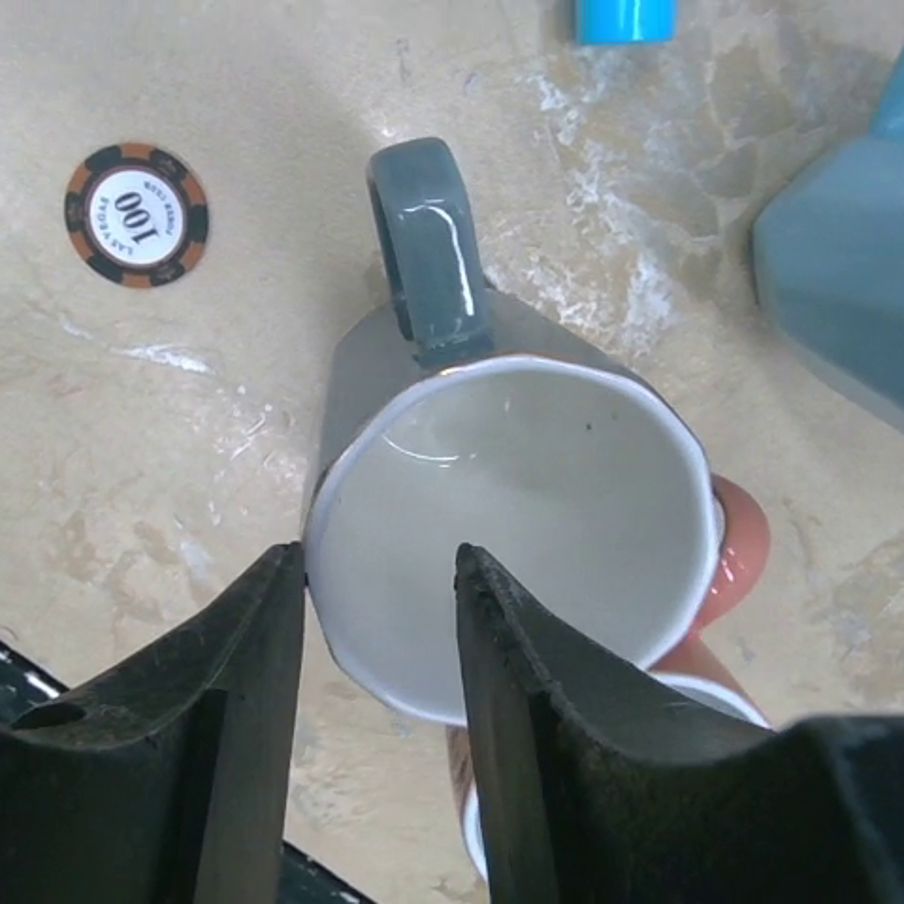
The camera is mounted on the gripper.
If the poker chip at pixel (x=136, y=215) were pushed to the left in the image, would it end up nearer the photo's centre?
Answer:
no
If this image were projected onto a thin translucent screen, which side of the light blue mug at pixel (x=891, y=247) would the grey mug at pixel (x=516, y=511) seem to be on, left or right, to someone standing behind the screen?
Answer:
right
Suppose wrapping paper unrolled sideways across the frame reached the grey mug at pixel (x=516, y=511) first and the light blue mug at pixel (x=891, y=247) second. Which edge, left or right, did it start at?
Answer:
left
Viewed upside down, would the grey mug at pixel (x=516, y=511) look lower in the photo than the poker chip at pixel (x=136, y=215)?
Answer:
no
